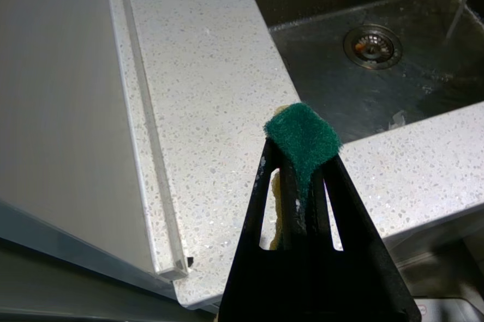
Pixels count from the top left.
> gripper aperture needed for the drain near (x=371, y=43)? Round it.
12 centimeters.
